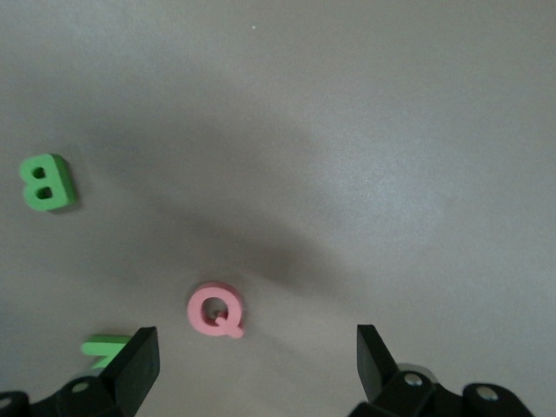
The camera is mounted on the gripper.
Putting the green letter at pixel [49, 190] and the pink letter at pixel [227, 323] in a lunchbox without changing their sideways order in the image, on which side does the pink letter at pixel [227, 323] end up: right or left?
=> right
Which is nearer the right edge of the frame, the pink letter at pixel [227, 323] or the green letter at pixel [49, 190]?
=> the pink letter
